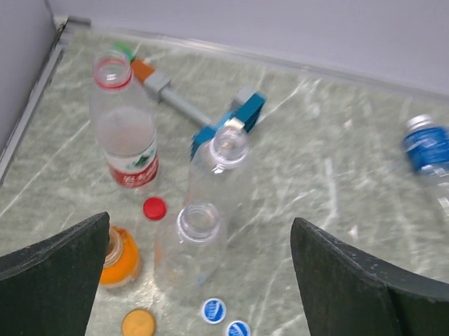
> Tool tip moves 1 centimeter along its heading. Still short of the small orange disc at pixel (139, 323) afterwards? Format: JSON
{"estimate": true}
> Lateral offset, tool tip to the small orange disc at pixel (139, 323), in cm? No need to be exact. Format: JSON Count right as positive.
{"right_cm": -8}
